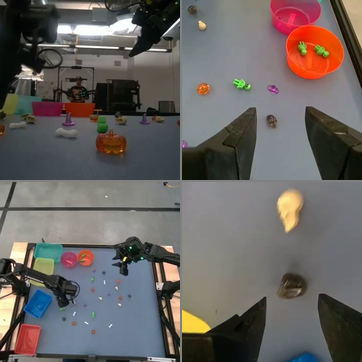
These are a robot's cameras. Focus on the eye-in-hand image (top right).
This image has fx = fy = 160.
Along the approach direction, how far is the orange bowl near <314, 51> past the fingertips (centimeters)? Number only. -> 28.3
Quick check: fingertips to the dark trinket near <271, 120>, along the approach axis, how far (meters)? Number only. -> 0.160
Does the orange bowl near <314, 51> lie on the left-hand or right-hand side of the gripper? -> right
